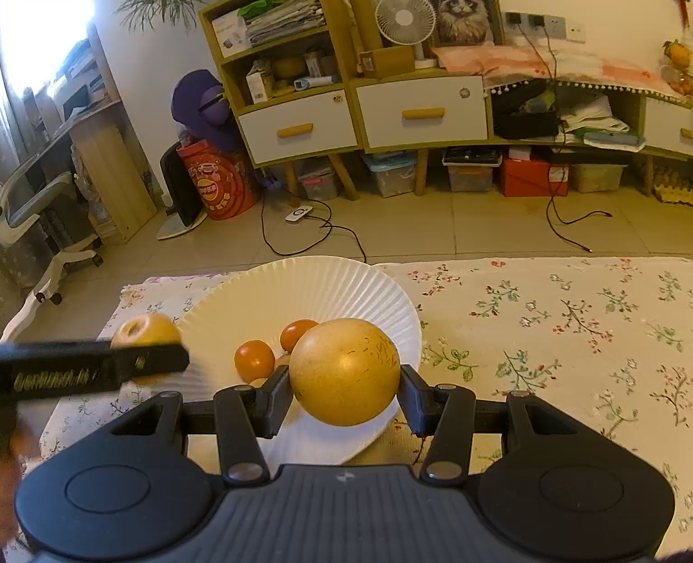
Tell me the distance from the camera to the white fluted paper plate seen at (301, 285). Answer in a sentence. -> From the viewpoint of this photo, the white fluted paper plate seen at (301, 285) is 0.299 m away.
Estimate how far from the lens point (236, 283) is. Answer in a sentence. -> In this image, the depth of point (236, 283) is roughly 0.304 m.
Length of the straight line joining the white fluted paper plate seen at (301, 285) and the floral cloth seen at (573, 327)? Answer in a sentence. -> The vector from the white fluted paper plate seen at (301, 285) to the floral cloth seen at (573, 327) has a length of 0.236 m.
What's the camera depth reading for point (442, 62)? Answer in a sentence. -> The camera depth at point (442, 62) is 0.771 m.
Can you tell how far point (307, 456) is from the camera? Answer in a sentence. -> The distance from the camera to point (307, 456) is 0.172 m.
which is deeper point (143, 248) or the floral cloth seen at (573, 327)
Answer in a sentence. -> Ranking point (143, 248) and the floral cloth seen at (573, 327) by depth, the farther comes out as point (143, 248).
